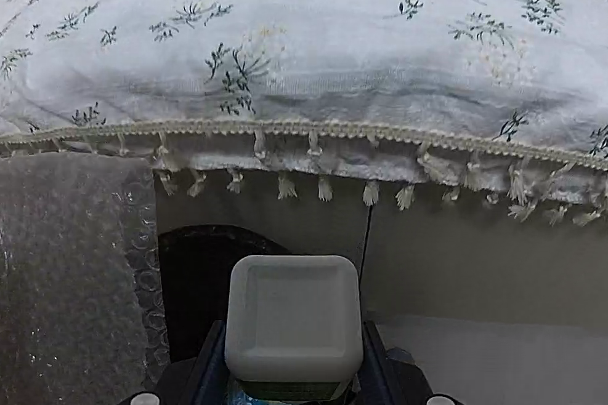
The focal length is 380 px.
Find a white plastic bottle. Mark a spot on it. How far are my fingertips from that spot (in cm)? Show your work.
Where the fingertips would meet: pixel (300, 343), depth ≈ 12.9 cm
White plastic bottle: pixel (294, 312), depth ≈ 10.9 cm
Forward = object depth - fingertip depth = 10.9 - 12.9 = -2.0 cm
Right of the fingertips ≈ -0.2 cm
Down from the fingertips ≈ -1.5 cm
Total distance = sqrt(forward^2 + right^2 + down^2) = sqrt((-2.0)^2 + (-0.2)^2 + (-1.5)^2) = 2.5 cm
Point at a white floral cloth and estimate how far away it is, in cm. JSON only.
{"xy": [349, 22], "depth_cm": 16.4}
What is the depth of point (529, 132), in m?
0.16
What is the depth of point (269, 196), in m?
0.36
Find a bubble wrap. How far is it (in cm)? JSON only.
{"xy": [40, 282], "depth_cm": 17.6}
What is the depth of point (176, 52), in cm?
17.1
